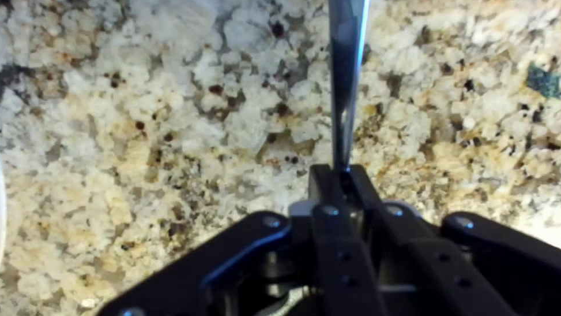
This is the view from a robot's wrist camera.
Length of the straight line joining the spot at (350, 251) and the fork at (349, 26)? Reply in plain English. -> Just about 7.2 cm.
Length of the straight line joining the spot at (494, 177) and the spot at (318, 257)? Reply in plain English. -> Just about 17.9 cm.
Length of the straight line joining the spot at (531, 241) and the spot at (384, 294)? Reply in plain English. -> Just about 4.8 cm.
Length of the straight line joining the spot at (127, 283) and the spot at (98, 17)? Reply in plain English. -> Just about 13.9 cm.
Depth to the fork at (349, 26), please. Reply in plain English. -> It's roughly 13.4 cm from the lens.
Estimate the distance from the camera to the spot at (531, 241). Reply in plain English. -> 11.5 cm or so.
For the spot at (494, 177) and the spot at (318, 257), which is farther from the camera? Reply in plain English. -> Looks like the spot at (494, 177).
What's the depth to the spot at (98, 17)? Reply in plain English. -> 18.4 cm, roughly.
